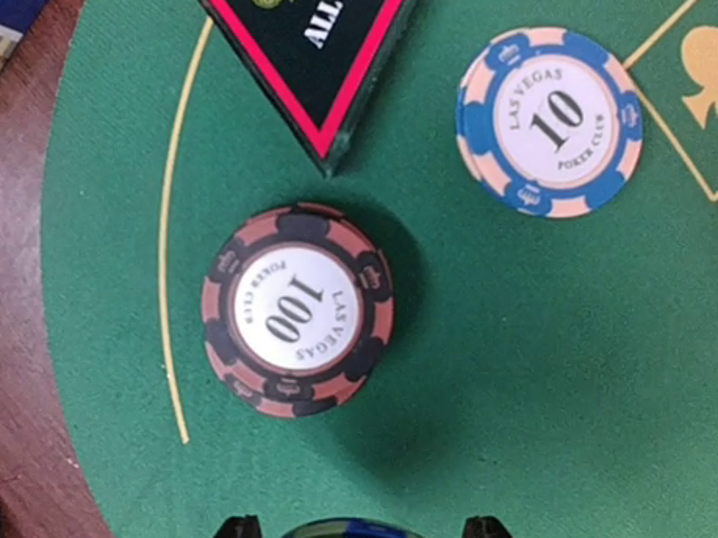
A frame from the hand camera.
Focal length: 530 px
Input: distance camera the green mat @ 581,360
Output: 12.2cm
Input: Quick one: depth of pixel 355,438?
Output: 12.7cm
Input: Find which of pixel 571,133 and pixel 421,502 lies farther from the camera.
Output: pixel 421,502
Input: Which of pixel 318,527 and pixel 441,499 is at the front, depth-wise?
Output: pixel 318,527
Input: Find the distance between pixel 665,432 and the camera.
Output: 12.6cm
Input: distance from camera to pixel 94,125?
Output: 11.6cm
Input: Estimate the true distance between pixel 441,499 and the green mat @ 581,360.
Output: 5.1cm
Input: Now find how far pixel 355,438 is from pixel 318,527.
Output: 4.1cm
